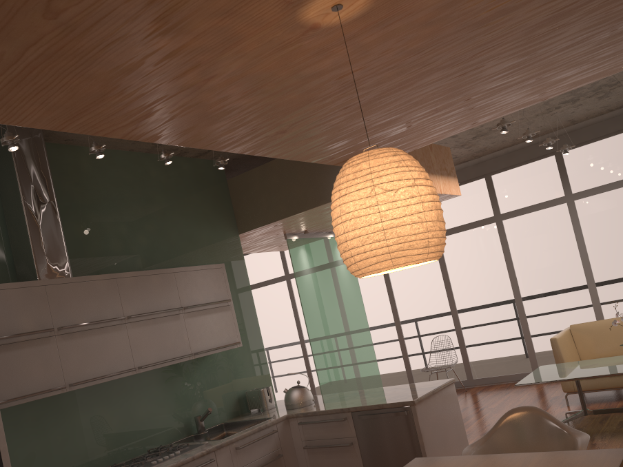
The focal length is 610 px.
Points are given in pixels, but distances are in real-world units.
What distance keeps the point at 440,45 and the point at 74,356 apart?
9.63 ft

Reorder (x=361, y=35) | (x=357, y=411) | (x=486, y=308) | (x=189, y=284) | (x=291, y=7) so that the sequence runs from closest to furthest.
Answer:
(x=291, y=7) → (x=361, y=35) → (x=357, y=411) → (x=189, y=284) → (x=486, y=308)

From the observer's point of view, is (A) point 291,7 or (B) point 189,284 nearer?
(A) point 291,7

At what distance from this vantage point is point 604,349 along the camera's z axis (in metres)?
7.11

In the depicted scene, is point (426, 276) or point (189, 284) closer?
point (189, 284)

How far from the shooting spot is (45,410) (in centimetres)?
409

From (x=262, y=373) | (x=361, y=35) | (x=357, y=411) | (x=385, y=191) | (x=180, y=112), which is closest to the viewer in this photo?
(x=385, y=191)

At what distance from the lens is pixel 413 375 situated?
9940 mm

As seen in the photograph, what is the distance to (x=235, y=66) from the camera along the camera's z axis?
2708mm

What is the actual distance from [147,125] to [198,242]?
2.64 metres

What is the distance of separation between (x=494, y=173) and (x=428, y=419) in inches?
218

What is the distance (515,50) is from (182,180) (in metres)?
3.37

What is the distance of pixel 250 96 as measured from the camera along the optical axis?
10.1 ft

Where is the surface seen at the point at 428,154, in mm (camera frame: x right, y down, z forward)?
(1243, -834, 6582)

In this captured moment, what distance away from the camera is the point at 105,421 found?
14.5ft

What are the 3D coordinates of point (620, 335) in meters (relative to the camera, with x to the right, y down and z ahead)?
(3.59, 1.19, 7.04)

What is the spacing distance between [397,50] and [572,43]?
1128mm

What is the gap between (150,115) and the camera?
3.02 metres

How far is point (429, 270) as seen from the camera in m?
9.76

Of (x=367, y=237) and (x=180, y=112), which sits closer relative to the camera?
(x=367, y=237)

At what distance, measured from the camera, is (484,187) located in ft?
30.3

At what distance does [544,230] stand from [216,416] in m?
5.66

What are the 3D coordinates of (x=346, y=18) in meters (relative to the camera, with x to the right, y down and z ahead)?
(0.14, -0.86, 2.52)
